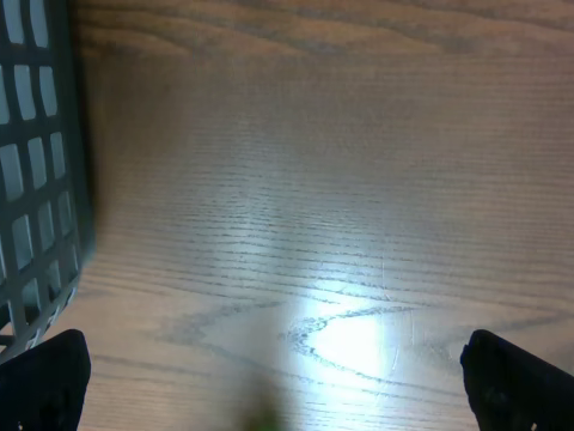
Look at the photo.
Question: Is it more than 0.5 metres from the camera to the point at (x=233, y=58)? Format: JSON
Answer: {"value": false}

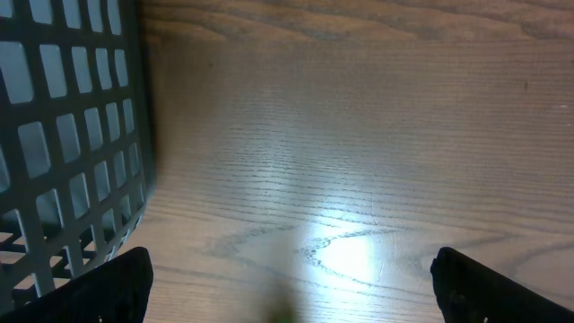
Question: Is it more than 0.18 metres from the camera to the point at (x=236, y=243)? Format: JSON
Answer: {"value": true}

